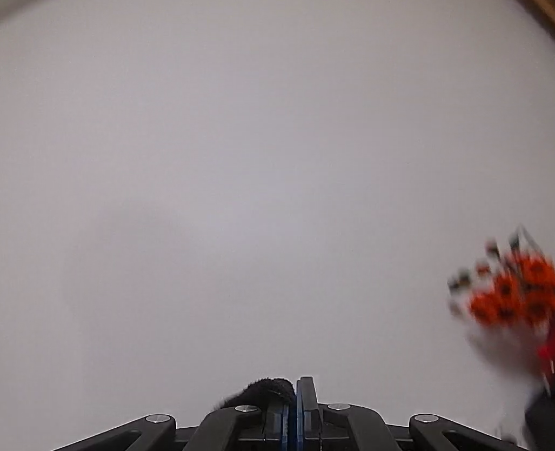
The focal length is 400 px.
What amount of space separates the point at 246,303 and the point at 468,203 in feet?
1.687

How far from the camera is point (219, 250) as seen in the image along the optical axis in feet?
2.328

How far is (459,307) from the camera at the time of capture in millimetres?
731

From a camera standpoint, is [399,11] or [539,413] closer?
[539,413]

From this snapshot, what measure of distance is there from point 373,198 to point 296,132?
202mm

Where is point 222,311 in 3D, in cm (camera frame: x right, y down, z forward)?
(-9.5, 14.6, 67.5)

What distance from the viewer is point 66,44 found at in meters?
0.853

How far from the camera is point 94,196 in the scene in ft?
2.366

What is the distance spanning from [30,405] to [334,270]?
617 mm

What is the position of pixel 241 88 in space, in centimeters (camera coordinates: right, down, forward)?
(-7.8, -29.7, 83.3)

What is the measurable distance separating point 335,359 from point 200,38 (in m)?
0.768

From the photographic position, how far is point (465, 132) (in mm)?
868

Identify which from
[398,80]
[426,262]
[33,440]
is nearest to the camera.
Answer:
[33,440]

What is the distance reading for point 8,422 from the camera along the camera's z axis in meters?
0.558

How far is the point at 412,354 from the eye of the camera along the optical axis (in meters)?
0.691

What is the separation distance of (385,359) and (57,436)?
61.5cm

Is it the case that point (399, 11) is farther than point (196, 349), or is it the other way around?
point (399, 11)

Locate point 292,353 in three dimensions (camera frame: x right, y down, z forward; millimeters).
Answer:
(25, 217, 665)

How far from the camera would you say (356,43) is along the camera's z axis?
921 millimetres

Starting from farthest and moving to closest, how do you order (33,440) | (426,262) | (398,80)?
(398,80), (426,262), (33,440)

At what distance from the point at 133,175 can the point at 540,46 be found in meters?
1.318

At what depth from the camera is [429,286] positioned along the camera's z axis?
2.406ft

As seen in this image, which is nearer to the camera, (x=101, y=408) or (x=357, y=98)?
(x=101, y=408)
